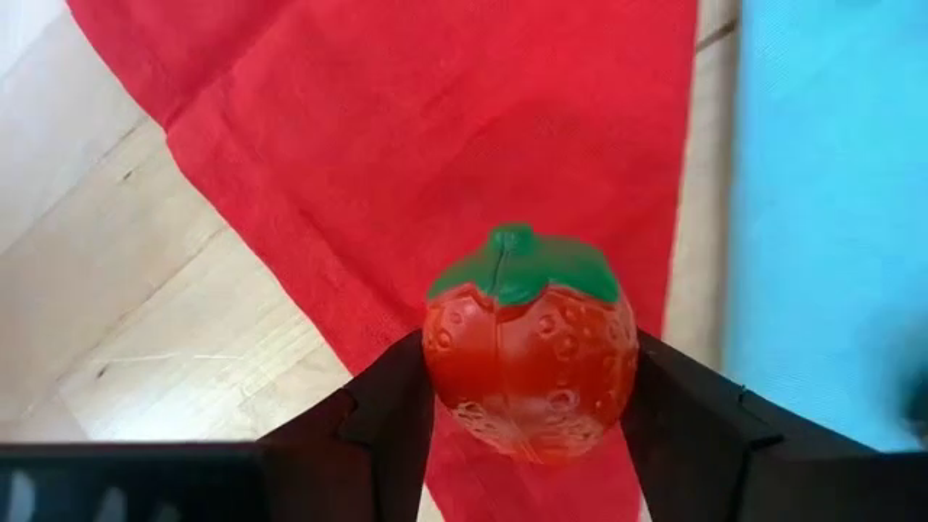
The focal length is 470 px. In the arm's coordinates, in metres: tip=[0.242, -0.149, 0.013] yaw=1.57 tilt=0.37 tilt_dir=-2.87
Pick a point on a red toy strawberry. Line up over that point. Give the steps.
Red toy strawberry: pixel (529, 361)
Going straight down, the gripper lands at: (511, 348)
Error right in the picture ≈ 0.003 m
Error up in the picture ≈ 0.004 m
Picture right, in the arm's axes = (cos(yaw), sin(yaw)) = (cos(1.57), sin(1.57)) = (0.001, 1.000)
Picture up, in the arm's axes = (-sin(yaw), cos(yaw)) = (-1.000, 0.001)
Move = error right × picture right + error up × picture up = 0.003 × (0.001, 1.000) + 0.004 × (-1.000, 0.001) = (-0.004, 0.003) m
Target = tip + move = (0.242, -0.149) + (-0.004, 0.003) = (0.238, -0.146) m
Length of the move = √((-0.004)² + 0.003²) = 0.005 m
Already lined up (within 0.02 m)? 0.005 < 0.02, so yes
